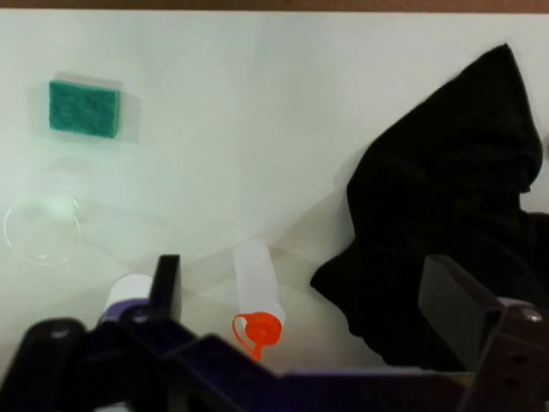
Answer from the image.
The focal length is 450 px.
1. Can you estimate how wide the green sponge actually is? Use centimetres. No need to be exact. Answer in JSON.
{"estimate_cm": 6}
2. The bottle at pixel column 255, row 277 and the green sponge at pixel column 84, row 110: distance? Use centimetres. No need to be exact. Answer in JSON.
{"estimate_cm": 30}
3. Compute the real length of the green sponge. Use centimetres. No need to be exact. Answer in JSON.
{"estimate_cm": 9}
